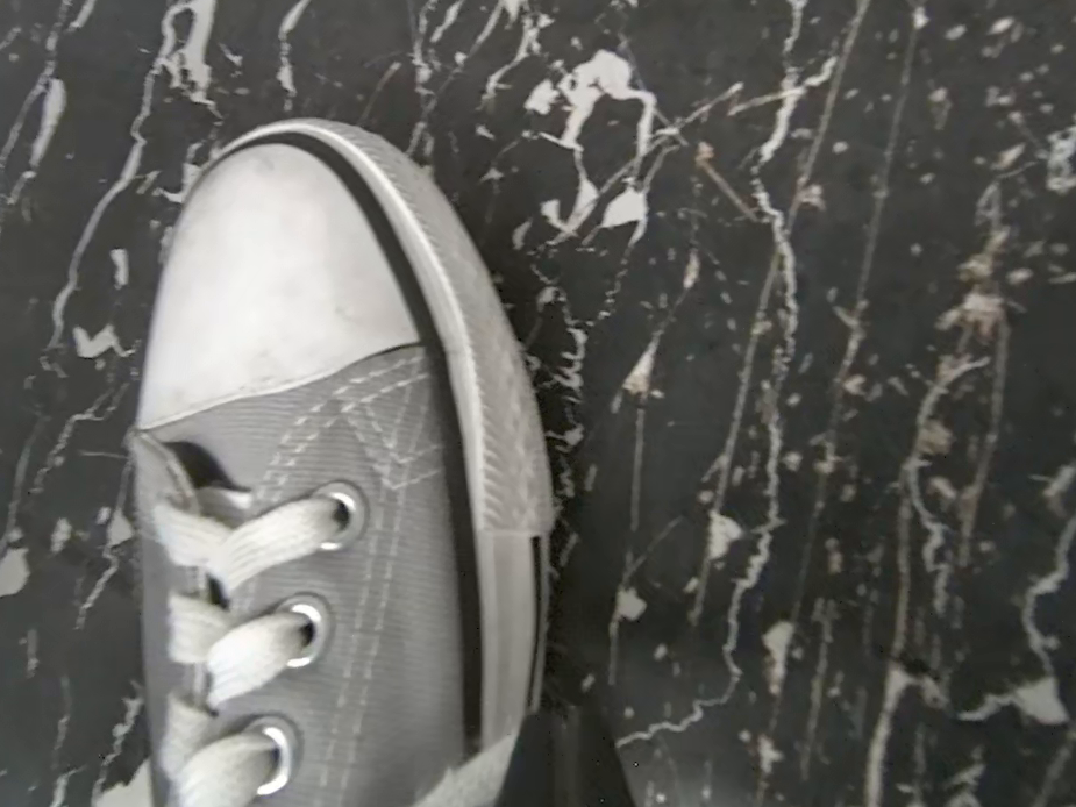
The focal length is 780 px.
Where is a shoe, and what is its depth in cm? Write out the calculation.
Pixel: (333, 444)
Opposite edges: (141, 548), (544, 597)
Size in the image = √((544 - 141)² + (597 - 548)²) = 406 px
True size ≈ 7.2 cm
Distance from the camera = focal length × true size / size in the image = 780 × 7.2 / 406 = 13.8 cm
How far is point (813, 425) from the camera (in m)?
0.145
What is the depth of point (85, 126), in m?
0.238
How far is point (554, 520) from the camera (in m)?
0.149
